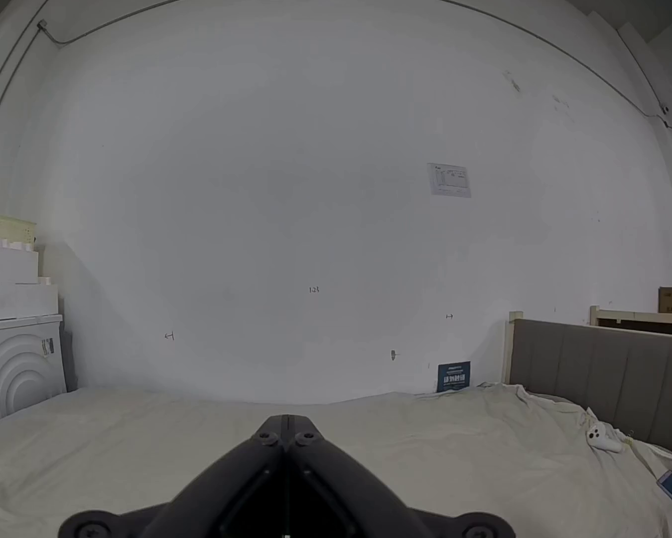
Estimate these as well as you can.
Query: Work out how far pixel (252, 211) is from the camera's viewpoint.
Result: ~45.1 inches
Query: What's the depth to pixel (374, 319)?
Result: ~46.0 inches
Query: Who's farther from the camera here, pixel (163, 228) or pixel (252, 431)?
Result: Pixel (163, 228)
Query: Which lies at the greater depth: pixel (106, 326) or pixel (268, 67)?
Result: Pixel (268, 67)
